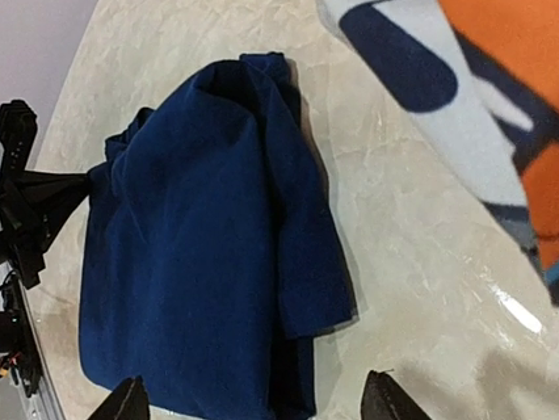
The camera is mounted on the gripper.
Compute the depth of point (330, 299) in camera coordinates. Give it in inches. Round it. Roughly 8in
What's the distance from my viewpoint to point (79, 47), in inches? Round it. Roughly 22in
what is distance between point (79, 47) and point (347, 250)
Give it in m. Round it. Roughly 0.51m
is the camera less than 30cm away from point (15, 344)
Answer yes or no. No
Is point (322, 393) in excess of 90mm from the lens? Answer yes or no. Yes
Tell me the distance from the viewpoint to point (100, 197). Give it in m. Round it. Roughly 0.37m
